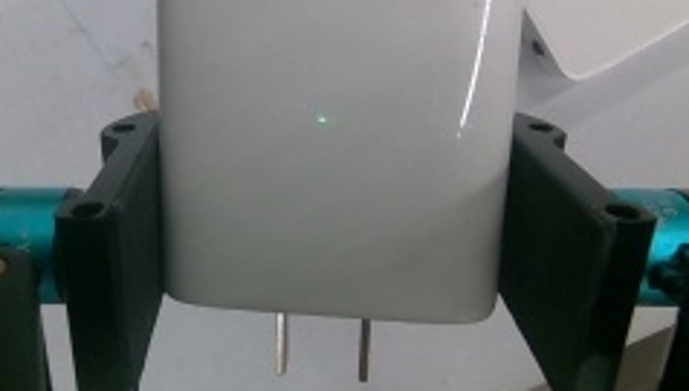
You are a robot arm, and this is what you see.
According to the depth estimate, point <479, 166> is 3.6 in from the camera.
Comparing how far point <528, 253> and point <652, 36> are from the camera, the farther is point <652, 36>.
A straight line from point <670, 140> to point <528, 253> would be 9.3 in long.
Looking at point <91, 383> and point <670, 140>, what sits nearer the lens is point <91, 383>.
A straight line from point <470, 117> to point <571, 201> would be 0.7 in long.
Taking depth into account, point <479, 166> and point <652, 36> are 8.0 in apart.
